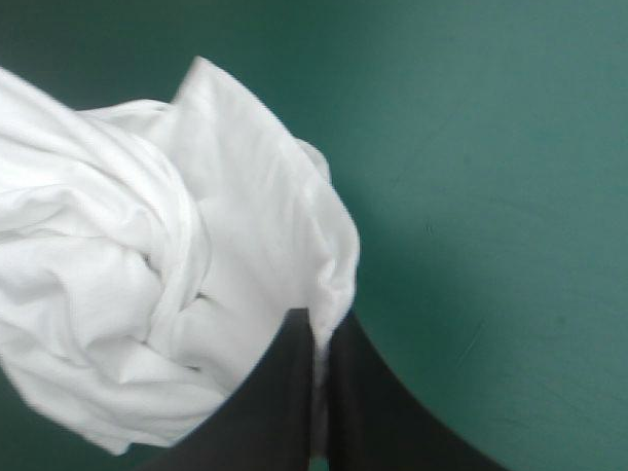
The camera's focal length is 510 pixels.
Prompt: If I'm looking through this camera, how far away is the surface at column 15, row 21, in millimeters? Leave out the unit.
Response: 292

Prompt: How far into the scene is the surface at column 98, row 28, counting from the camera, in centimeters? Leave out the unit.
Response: 28.1

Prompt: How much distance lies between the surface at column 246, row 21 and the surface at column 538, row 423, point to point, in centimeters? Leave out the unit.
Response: 24.3

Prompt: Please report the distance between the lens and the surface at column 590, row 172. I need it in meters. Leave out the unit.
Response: 0.231

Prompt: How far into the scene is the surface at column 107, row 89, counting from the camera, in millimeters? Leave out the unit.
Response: 282

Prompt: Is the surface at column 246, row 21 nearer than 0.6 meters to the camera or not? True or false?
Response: true

